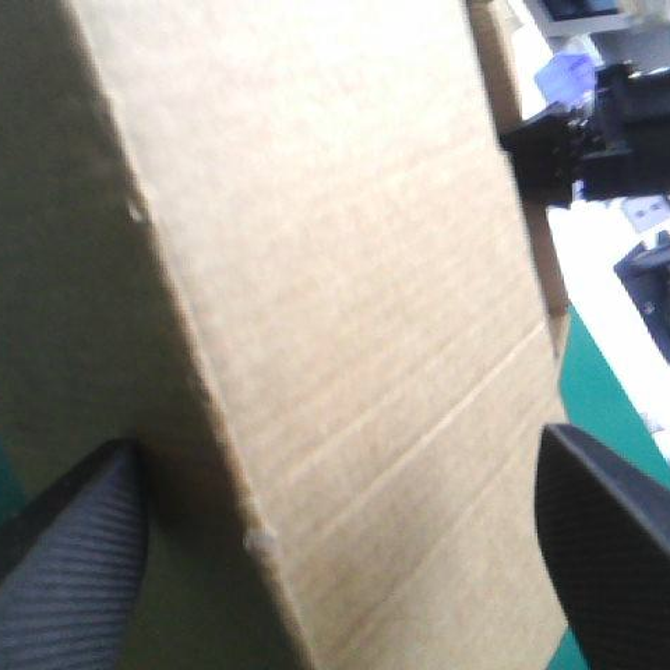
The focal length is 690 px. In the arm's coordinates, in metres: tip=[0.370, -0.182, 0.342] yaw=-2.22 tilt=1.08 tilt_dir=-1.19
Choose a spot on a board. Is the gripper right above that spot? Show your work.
Board: at (310, 281)
Going straight down, the gripper lands at: (320, 487)
Gap right in the picture ~ -0.009 m
Gap up in the picture ~ 0.035 m
Picture right, in the arm's axes = (cos(yaw), sin(yaw)) = (cos(-2.22), sin(-2.22)) = (-0.605, -0.797)
Picture up, in the arm's axes = (-sin(yaw), cos(yaw)) = (0.797, -0.605)
Move = gap right * picture right + gap up * picture up = -0.009 * (-0.605, -0.797) + 0.035 * (0.797, -0.605) = (0.033, -0.014) m
New position = tip + move = (0.370, -0.182) + (0.033, -0.014) = (0.403, -0.196) m
Distance to move = sqrt(0.033**2 + (-0.014)**2) = 0.036 m
Lined up (within 0.02 m)? 0.036 >= 0.02, so no
